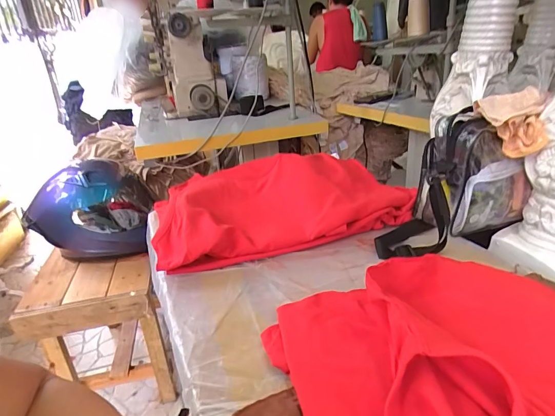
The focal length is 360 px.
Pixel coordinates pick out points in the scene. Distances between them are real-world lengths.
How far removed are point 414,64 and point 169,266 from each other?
1008 mm

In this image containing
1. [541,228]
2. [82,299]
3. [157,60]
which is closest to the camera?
[541,228]

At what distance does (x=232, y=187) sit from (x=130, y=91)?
38.27 inches

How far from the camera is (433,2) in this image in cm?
202.8

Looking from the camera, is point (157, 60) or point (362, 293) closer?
point (362, 293)

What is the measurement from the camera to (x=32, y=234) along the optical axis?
1953 millimetres

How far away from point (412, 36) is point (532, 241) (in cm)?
62.2

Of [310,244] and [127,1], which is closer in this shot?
[310,244]

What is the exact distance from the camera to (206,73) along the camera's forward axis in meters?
1.08

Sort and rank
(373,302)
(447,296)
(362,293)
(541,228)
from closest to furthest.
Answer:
(373,302), (447,296), (362,293), (541,228)

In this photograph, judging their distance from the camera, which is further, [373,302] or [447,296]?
[447,296]

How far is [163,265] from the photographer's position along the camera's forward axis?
1.855ft

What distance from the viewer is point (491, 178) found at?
22.93 inches

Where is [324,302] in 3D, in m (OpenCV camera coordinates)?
(0.060, 0.122, 0.467)

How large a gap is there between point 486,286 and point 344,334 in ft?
0.59

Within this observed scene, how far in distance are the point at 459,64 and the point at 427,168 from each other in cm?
20.6

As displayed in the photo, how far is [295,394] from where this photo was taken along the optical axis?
374mm

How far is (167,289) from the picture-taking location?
0.54 metres

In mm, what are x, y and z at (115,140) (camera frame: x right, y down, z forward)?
(-562, -234, 1263)

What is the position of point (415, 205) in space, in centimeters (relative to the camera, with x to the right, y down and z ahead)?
(25.7, -0.5, 67.7)

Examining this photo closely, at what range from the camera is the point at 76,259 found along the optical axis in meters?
0.96

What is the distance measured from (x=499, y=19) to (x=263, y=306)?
0.61m

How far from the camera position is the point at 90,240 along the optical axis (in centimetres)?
91.8
